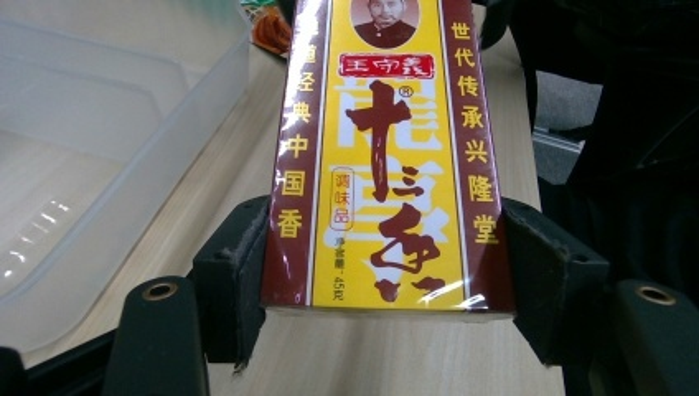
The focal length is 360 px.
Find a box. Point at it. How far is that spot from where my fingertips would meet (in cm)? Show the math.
Where the fingertips would meet: pixel (380, 221), depth ≈ 11.4 cm
Box: pixel (386, 241), depth ≈ 7.7 cm
Forward = object depth - fingertip depth = 7.7 - 11.4 = -3.7 cm
Right of the fingertips ≈ -0.2 cm
Down from the fingertips ≈ 0.2 cm
Total distance = √(forward² + right² + down²) = √((-3.7)² + (-0.2)² + 0.2²) = 3.7 cm
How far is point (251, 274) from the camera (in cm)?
7.0
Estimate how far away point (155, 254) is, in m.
0.182
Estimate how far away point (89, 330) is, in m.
0.156
